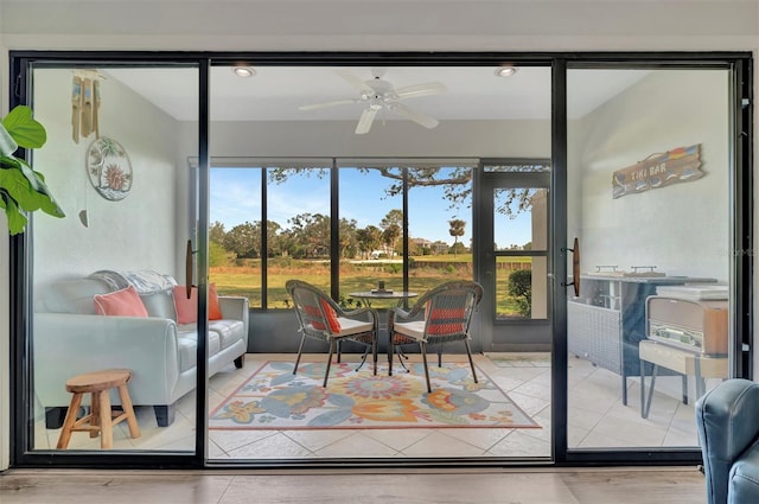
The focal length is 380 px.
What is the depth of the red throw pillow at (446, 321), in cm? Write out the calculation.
Edge pixels: (429, 321), (464, 321)
Physical size ~ 30.3 cm
Size in the image = 464 - 429 = 35 px
Distance from the camera = focal length * physical size / size in the image = 380 * 30.3 / 35 = 329.0 cm
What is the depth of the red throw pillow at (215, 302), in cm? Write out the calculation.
Edge pixels: (214, 284), (214, 320)
Physical size ~ 34.3 cm
Size in the image = 320 - 284 = 36 px
Distance from the camera = focal length * physical size / size in the image = 380 * 34.3 / 36 = 362.1 cm
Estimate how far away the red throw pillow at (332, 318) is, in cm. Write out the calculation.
Edge pixels: (324, 299), (336, 333)
Physical size ~ 32.9 cm
Size in the image = sqrt((336 - 324)**2 + (333 - 299)**2) = 36 px
Distance from the camera = focal length * physical size / size in the image = 380 * 32.9 / 36 = 347.3 cm
